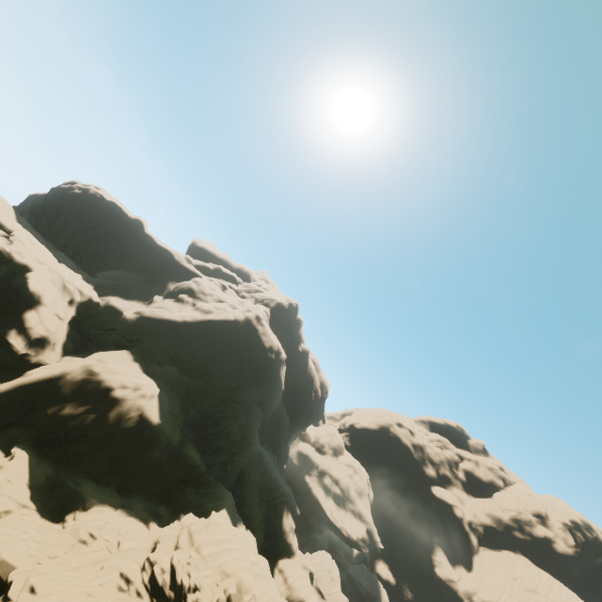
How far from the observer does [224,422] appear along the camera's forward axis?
37906 mm

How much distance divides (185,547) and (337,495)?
219ft

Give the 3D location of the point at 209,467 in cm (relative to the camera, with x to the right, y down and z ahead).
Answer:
(-1033, 1870, 3391)

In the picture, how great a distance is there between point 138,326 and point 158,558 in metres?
22.7

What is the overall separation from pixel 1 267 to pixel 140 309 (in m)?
13.2

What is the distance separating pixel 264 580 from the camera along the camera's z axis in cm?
2700

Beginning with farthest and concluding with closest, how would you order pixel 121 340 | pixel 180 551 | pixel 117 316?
1. pixel 117 316
2. pixel 121 340
3. pixel 180 551

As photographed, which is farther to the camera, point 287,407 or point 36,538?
point 287,407

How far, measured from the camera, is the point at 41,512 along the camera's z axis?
1894cm

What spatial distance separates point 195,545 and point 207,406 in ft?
56.0

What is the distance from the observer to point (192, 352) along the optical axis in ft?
130

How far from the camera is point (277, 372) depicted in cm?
4559

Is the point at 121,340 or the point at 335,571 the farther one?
the point at 335,571

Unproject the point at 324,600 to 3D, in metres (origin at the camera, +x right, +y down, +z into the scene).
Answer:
(3.84, 49.98, 50.22)

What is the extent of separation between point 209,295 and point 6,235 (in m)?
23.6

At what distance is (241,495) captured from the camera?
38.6m

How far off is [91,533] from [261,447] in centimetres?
2971

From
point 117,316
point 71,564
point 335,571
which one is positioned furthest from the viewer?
point 335,571

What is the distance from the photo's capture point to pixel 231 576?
2114cm

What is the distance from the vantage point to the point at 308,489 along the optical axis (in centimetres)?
7925

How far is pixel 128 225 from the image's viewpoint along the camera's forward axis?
49188mm

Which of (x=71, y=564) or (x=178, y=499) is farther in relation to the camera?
(x=178, y=499)

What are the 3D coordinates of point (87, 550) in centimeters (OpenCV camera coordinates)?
(-1313, 1532, 1847)
